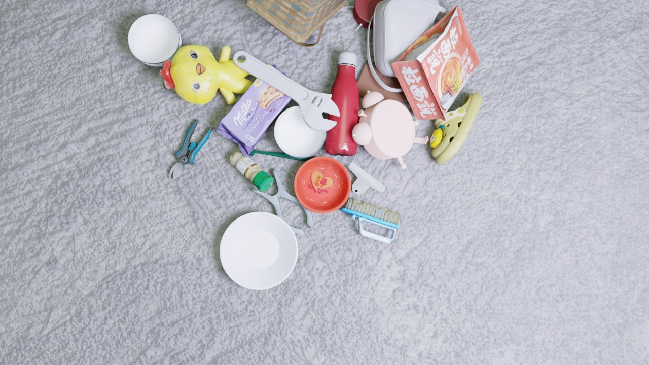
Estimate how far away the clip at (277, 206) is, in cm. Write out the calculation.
Opposite edges: (255, 188), (299, 234)
True size across the view ~ 14.6 cm
Size in pixels = sqrt((299 - 255)**2 + (234 - 188)**2) = 64 px
Focal length ~ 470 px
Distance from the camera = focal length * true size / size in pixels = 470 * 14.6 / 64 = 107.2 cm
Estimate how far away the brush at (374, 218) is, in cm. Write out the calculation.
Opposite edges: (341, 209), (398, 227)
True size across the view ~ 14.0 cm
Size in pixels = sqrt((398 - 341)**2 + (227 - 209)**2) = 60 px
Distance from the camera = focal length * true size / size in pixels = 470 * 14.0 / 60 = 109.7 cm
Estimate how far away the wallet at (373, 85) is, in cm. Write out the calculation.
Opposite edges: (358, 87), (404, 94)
True size across the view ~ 11.1 cm
Size in pixels = sqrt((404 - 358)**2 + (94 - 87)**2) = 47 px
Distance from the camera = focal length * true size / size in pixels = 470 * 11.1 / 47 = 111.0 cm
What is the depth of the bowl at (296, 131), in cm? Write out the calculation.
Opposite edges: (278, 116), (317, 152)
True size across the view ~ 12.0 cm
Size in pixels = sqrt((317 - 278)**2 + (152 - 116)**2) = 53 px
Distance from the camera = focal length * true size / size in pixels = 470 * 12.0 / 53 = 106.4 cm
